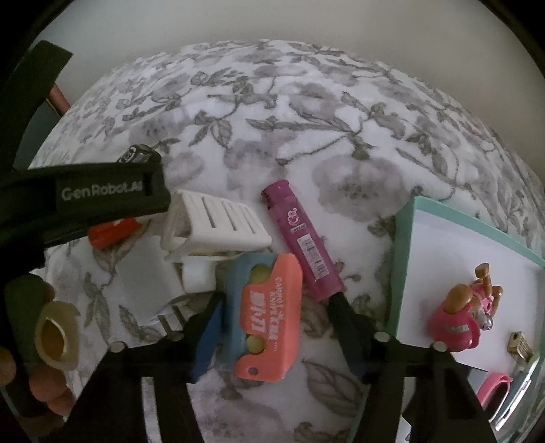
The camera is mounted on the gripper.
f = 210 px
Any idea how far the point at <349, 254> is from the point at <300, 403>? Measure in inches. Reply in plain English.
The distance of the point at <349, 254> from the point at <300, 403> is about 4.0in.

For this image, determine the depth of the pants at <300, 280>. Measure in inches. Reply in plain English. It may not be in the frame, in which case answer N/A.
N/A

Where along the depth axis is the point at <304, 137>, counting from the camera? Measure in inches. Reply in plain English.
The range from the camera to the point at <304, 137> is 6.1in.

depth from camera for the white plug at <146, 283>
Measure in inches. Reply in plain English. It may not be in the frame, in which case answer N/A.
The estimated depth of the white plug at <146, 283> from the camera is 4.0in.

